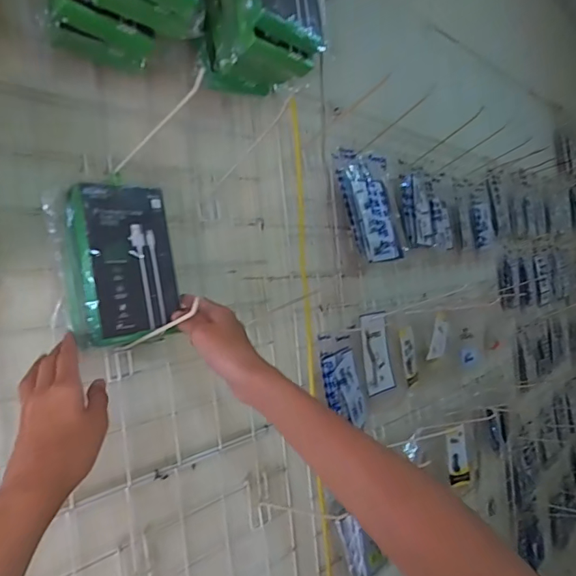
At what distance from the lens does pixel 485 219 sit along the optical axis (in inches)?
42.90

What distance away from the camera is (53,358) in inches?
14.68

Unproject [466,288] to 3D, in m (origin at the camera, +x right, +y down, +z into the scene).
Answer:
(0.408, 0.002, 1.020)

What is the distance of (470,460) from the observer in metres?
0.965

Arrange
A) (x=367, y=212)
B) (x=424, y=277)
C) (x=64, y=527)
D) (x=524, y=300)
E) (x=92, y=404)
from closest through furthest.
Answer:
(x=92, y=404) < (x=64, y=527) < (x=367, y=212) < (x=424, y=277) < (x=524, y=300)

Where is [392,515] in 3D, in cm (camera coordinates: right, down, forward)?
(7.0, 15.2, 29.9)

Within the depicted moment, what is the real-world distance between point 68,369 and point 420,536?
289mm

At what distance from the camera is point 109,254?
0.429 m

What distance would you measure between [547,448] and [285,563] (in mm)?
1179

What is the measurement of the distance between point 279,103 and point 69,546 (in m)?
0.600

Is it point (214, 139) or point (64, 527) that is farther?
point (214, 139)

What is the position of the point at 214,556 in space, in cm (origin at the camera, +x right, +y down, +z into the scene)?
(-9.0, 33.1, 55.1)

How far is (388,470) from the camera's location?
309 millimetres

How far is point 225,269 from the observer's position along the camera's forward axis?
2.000ft

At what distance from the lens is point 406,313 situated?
85.4 centimetres

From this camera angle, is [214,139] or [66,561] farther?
[214,139]

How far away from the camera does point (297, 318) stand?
2.200 ft

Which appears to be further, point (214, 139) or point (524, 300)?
point (524, 300)

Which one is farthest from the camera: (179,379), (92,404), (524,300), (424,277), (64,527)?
(524,300)

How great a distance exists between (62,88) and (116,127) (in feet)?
0.209

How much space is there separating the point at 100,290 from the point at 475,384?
3.059 feet

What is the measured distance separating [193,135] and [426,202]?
1.628 feet

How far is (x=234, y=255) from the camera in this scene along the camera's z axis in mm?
619
